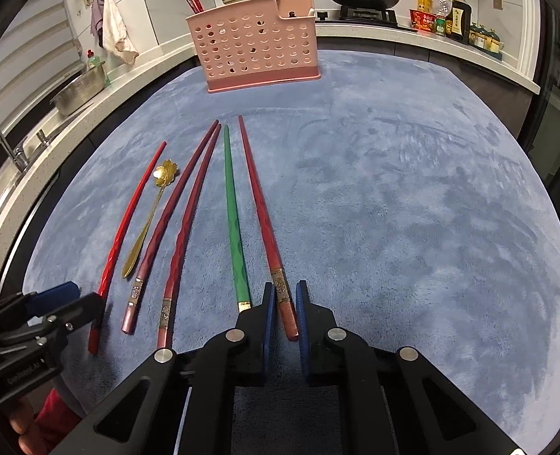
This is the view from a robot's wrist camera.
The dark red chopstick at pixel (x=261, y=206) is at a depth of 162 millimetres.
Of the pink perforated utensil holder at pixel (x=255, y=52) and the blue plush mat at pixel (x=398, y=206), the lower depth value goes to the blue plush mat.
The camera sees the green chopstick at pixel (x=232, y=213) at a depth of 163 millimetres.
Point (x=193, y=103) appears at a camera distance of 317 millimetres.
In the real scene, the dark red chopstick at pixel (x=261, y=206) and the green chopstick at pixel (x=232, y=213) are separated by 21 millimetres, point to point.
